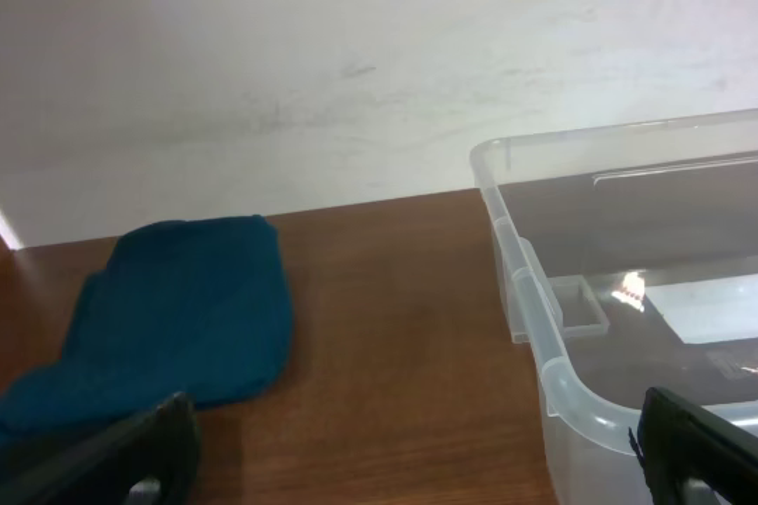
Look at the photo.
how far forward must the claw go to be level with the teal garment located at <183, 327>
Measure in millimetres.
Answer:
About 224 mm
Need to know: does aligning with the teal garment located at <183, 327> require a leftward move of the jaws?
Answer:
Yep
